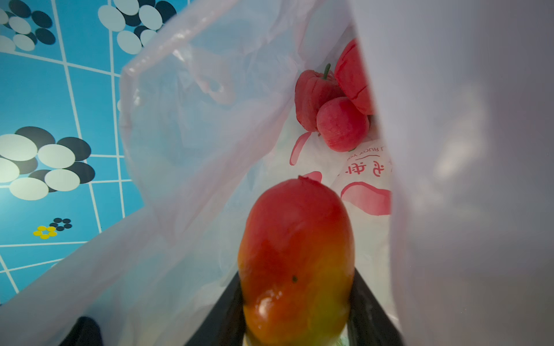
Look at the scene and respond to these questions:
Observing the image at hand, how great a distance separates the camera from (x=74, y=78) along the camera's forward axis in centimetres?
34.5

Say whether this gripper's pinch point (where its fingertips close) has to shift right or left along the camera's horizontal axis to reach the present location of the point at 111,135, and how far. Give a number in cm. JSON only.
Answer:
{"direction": "left", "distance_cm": 37.4}

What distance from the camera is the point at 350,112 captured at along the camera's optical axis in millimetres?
203

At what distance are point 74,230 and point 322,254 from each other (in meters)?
0.628

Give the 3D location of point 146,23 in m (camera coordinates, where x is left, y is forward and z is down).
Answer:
(0.275, 0.361, -0.254)

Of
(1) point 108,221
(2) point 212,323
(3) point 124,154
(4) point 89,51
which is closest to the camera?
(2) point 212,323

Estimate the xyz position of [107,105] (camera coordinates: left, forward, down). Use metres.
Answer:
(0.365, 0.380, -0.114)

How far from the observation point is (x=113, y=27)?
344 millimetres

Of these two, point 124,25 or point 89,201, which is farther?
point 89,201

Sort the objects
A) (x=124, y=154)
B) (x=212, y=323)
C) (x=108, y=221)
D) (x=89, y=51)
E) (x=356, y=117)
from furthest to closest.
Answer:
(x=108, y=221), (x=124, y=154), (x=89, y=51), (x=356, y=117), (x=212, y=323)

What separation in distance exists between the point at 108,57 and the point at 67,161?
0.209 meters

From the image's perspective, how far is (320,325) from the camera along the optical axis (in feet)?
0.215

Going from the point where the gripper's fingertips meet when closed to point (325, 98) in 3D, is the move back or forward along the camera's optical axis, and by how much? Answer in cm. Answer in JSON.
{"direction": "forward", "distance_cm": 14.4}

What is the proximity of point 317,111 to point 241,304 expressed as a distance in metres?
0.213

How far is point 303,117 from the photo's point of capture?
25.7 centimetres

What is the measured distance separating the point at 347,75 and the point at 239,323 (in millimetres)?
182

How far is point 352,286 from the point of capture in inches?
3.03

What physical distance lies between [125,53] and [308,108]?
0.379 metres

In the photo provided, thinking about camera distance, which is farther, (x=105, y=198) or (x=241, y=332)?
(x=105, y=198)

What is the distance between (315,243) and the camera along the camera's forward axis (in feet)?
0.233

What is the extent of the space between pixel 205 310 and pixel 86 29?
46.8 cm

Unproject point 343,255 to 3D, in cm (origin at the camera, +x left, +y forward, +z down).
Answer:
(-1.9, 7.4, 3.1)

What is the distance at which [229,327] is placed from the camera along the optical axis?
0.067 m

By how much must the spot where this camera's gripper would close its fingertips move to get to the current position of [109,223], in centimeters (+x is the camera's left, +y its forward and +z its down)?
(43.8, 36.9, 7.5)

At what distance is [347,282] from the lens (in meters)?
0.073

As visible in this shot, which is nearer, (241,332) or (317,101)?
(241,332)

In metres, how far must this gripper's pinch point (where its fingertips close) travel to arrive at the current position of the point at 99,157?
0.514
